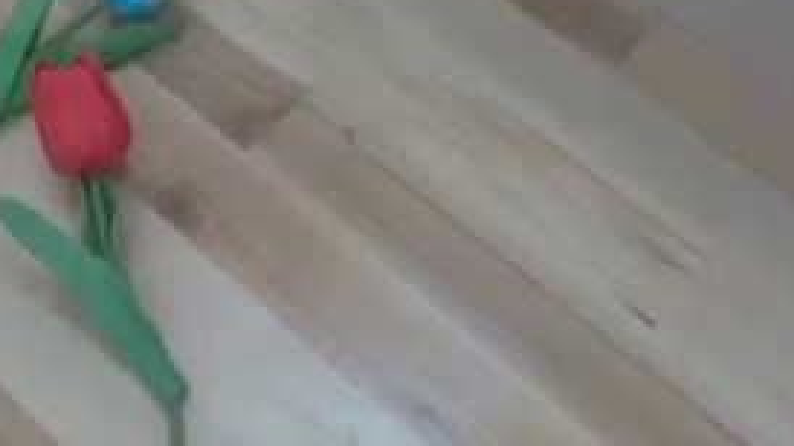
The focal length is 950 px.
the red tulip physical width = 0.032 metres.
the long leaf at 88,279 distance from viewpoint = 0.341 metres.
